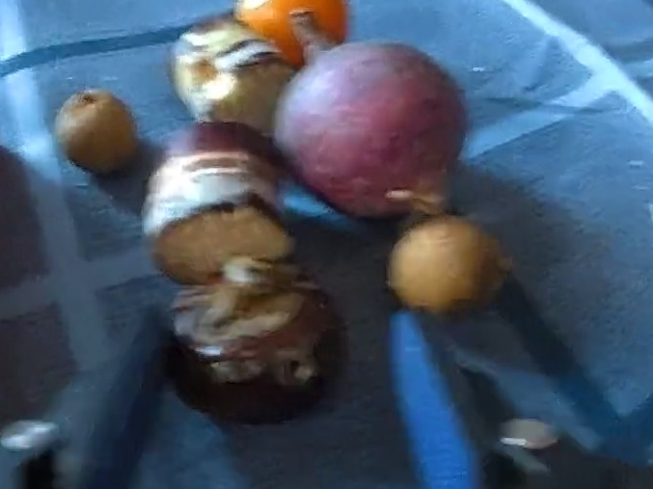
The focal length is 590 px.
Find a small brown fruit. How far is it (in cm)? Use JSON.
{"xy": [95, 127], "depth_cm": 16.5}
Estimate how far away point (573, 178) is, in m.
0.175
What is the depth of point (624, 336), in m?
0.136
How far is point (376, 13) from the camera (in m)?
0.238
